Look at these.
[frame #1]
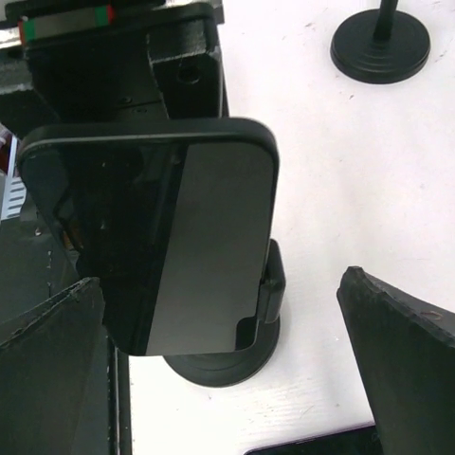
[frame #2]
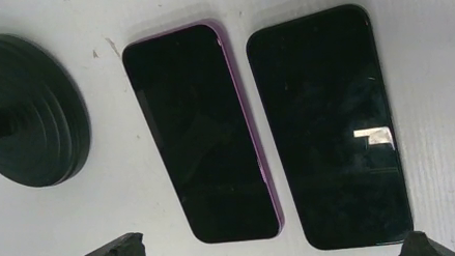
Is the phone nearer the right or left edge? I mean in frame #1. left
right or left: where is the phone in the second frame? right
